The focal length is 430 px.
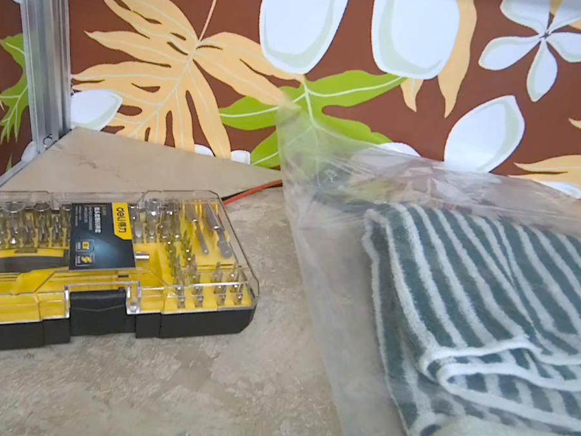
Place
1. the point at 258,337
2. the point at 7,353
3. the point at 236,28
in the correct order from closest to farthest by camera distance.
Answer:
the point at 7,353
the point at 258,337
the point at 236,28

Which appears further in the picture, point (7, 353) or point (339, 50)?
point (339, 50)

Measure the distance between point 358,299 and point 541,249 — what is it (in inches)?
5.47

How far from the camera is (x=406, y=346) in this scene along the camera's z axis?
293 mm

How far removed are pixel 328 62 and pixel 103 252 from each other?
322 millimetres

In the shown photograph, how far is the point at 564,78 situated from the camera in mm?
485

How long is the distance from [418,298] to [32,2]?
1.482 ft

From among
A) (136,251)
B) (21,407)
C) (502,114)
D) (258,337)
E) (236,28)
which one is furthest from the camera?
(502,114)

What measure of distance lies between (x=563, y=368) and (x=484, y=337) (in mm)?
40

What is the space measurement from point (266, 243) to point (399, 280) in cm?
10.7

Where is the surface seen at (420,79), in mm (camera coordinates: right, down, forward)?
(120, -129, 486)

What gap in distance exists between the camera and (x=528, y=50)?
0.472 meters

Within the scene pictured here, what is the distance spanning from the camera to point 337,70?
0.482m

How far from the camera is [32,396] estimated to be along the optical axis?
0.204 m

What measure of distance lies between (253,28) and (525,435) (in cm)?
39.0

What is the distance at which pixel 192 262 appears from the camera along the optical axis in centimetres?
27.9

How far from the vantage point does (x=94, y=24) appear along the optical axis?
1.508ft

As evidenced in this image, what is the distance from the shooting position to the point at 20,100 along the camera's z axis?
445 mm

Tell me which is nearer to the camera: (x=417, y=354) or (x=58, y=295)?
(x=58, y=295)

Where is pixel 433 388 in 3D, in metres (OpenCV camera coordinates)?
(0.075, 0.089, 0.267)

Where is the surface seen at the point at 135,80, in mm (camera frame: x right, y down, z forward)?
(-184, -152, 489)

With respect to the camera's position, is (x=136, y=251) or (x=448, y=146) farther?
(x=448, y=146)

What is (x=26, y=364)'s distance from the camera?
0.217m
